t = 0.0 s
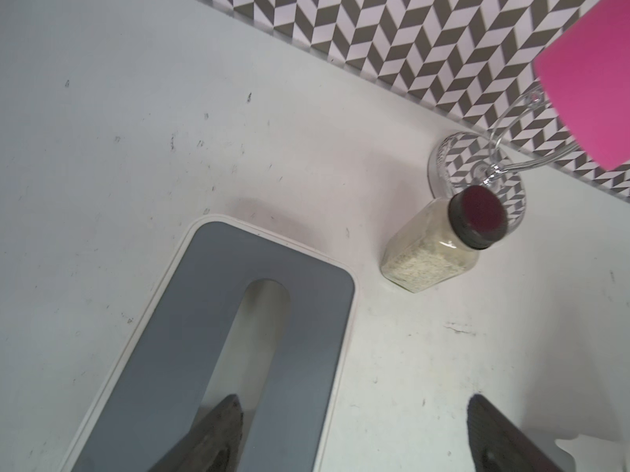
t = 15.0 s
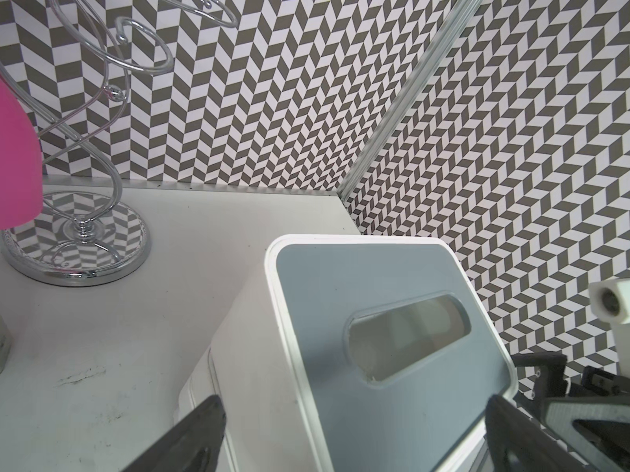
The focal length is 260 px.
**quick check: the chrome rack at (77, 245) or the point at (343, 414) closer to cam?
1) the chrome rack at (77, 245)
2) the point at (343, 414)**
2)

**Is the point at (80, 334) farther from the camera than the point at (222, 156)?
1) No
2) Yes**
1)

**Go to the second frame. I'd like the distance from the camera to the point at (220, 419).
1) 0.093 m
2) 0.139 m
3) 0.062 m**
1)

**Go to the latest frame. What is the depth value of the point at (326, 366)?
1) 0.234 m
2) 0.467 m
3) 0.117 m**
3)

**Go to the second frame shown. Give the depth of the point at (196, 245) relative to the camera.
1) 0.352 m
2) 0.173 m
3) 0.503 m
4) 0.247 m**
3)

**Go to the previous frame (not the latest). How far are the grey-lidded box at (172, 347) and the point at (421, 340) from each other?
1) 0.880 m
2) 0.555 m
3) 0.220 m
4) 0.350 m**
3)

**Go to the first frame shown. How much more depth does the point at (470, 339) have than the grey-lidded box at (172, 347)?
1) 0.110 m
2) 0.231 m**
1)

